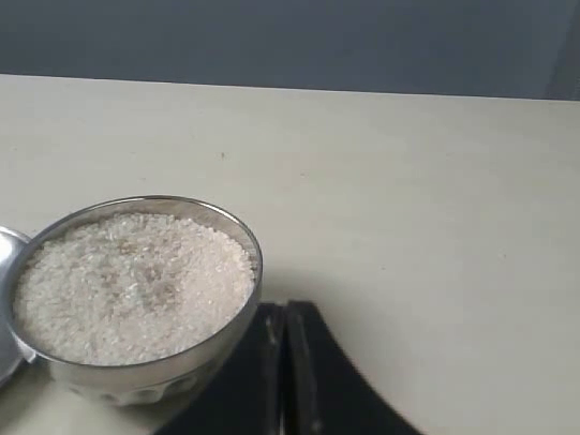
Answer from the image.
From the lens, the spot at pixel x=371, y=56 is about 90 cm away.
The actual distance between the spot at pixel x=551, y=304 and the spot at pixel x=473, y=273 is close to 6 cm.
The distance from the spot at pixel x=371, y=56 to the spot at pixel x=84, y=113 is 51 cm.
